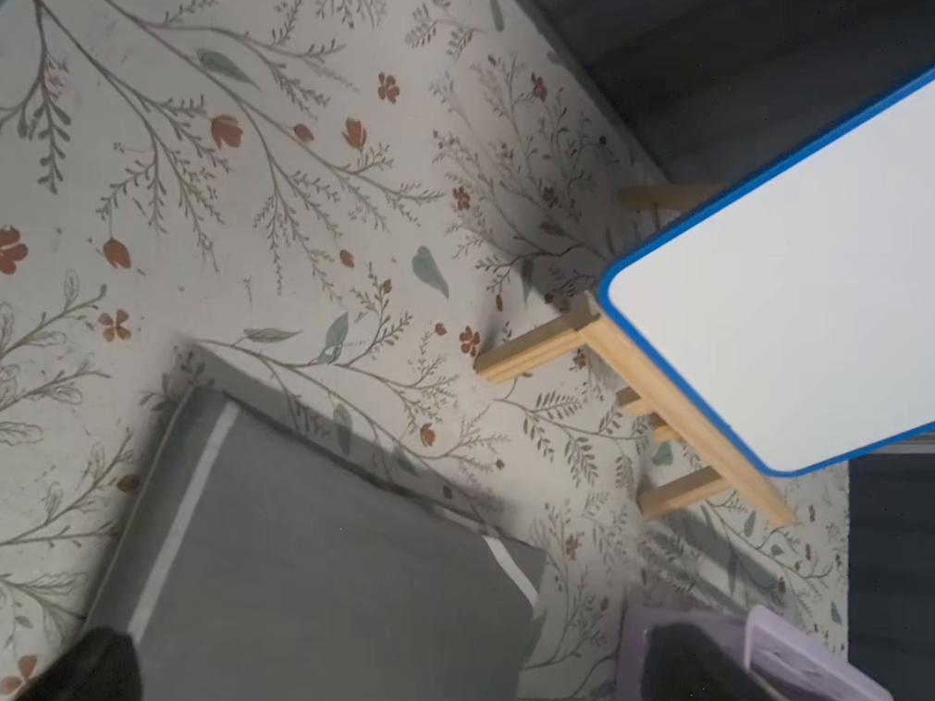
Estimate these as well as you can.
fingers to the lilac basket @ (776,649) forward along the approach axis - 18.9 cm.
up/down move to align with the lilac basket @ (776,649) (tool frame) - 26.3 cm down.
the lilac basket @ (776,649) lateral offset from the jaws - 24.4 cm to the right.
